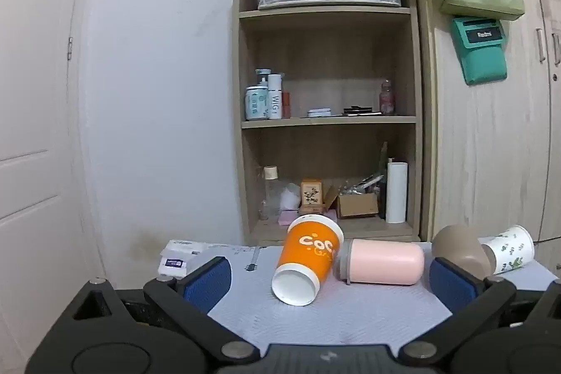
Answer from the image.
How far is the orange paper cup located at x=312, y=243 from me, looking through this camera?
16.6 inches or so.

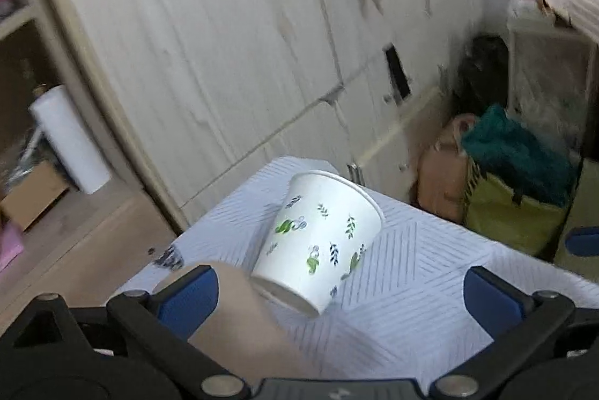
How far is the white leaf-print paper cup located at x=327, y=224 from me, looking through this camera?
9.8 inches or so.

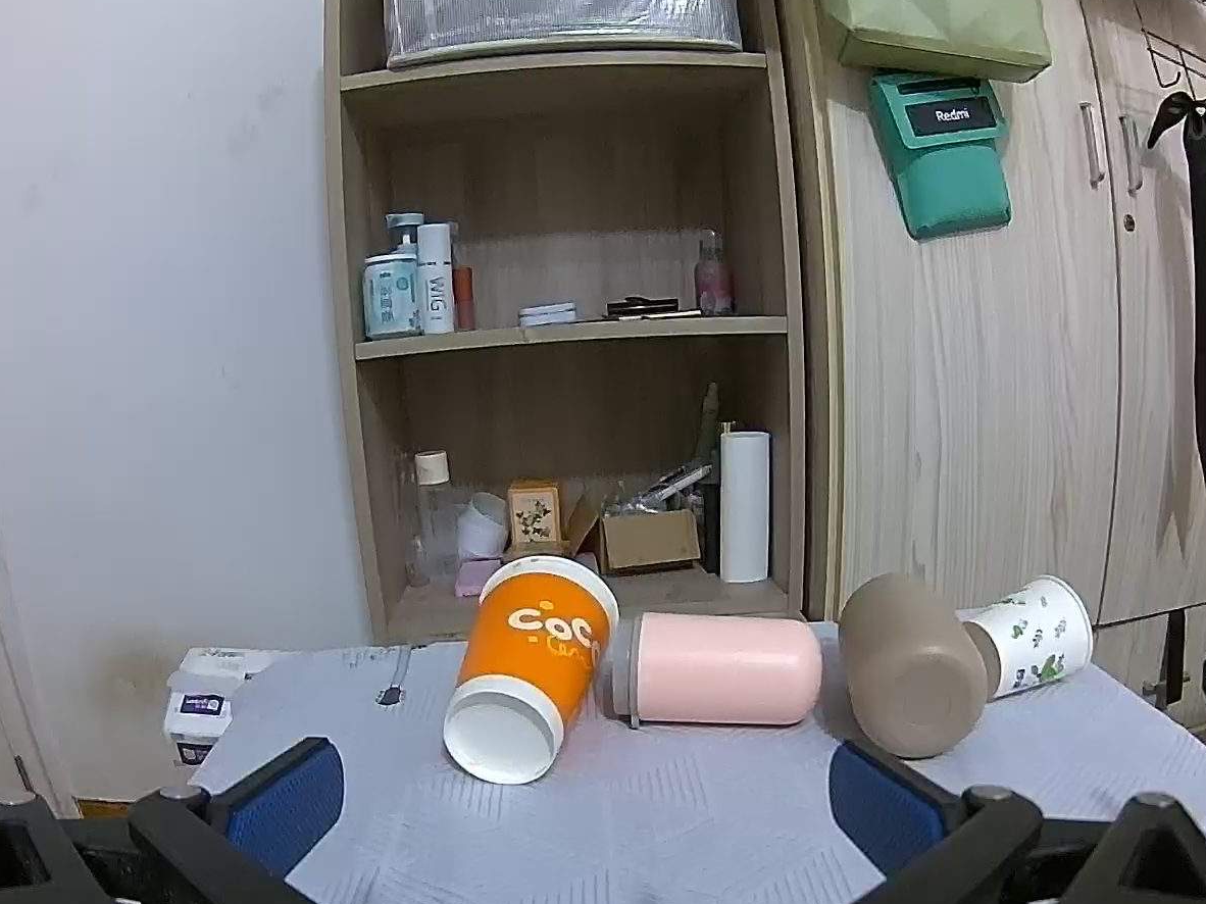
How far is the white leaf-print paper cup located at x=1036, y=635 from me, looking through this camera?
15.9 inches or so.

